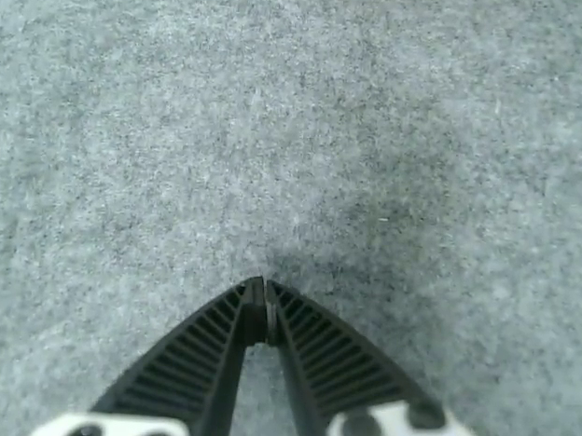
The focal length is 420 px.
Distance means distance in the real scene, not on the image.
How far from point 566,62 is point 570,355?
13.4 cm

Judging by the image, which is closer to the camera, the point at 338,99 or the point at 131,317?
the point at 131,317

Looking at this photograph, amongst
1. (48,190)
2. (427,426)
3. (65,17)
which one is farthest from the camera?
(65,17)

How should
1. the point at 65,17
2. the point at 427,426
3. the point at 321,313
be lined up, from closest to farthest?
the point at 427,426 < the point at 321,313 < the point at 65,17

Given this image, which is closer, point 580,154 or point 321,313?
point 321,313

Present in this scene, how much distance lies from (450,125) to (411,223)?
0.164ft

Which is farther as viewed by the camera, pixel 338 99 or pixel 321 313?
pixel 338 99

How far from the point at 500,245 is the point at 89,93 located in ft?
0.601

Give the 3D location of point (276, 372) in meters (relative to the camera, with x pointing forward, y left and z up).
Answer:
(0.150, 0.005, -0.055)

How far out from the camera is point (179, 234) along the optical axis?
0.542 ft

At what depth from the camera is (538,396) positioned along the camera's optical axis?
6.00 inches

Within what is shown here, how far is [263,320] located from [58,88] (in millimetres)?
141

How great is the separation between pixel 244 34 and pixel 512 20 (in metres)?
0.131

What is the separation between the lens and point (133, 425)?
0.070m

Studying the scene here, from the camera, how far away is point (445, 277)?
16.4 centimetres

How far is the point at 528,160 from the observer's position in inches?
7.16

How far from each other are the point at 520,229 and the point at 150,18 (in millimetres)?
188

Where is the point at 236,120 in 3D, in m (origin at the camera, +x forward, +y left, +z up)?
(0.182, 0.024, 0.042)

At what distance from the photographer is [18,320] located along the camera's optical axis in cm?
15.2

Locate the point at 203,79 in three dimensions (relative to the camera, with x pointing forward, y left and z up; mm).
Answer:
(188, 39, 62)

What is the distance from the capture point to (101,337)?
0.497 feet

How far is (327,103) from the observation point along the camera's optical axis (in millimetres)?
186

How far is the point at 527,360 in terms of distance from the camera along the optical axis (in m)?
0.156
